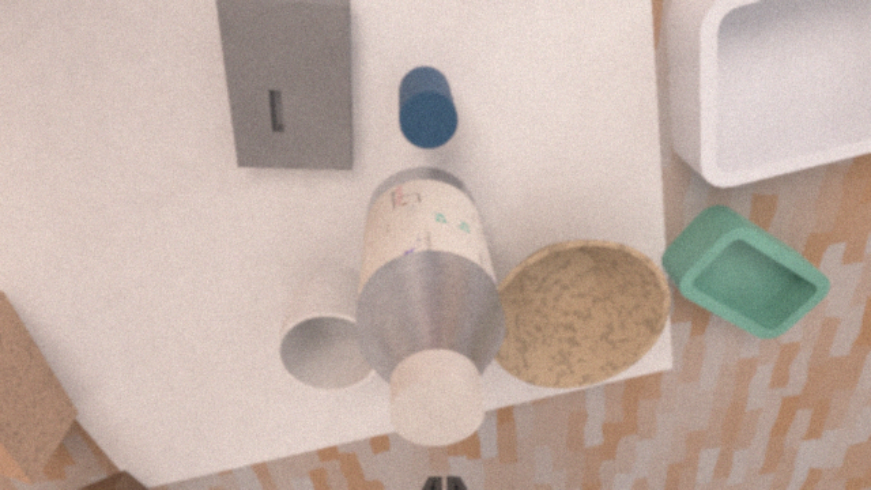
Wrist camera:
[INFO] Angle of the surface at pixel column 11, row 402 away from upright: 0°
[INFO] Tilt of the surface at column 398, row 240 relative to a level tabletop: 90°
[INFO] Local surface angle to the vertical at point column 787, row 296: 1°
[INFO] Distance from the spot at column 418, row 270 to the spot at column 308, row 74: 10.2 centimeters
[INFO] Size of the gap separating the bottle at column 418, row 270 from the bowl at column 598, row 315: 1.0 centimeters
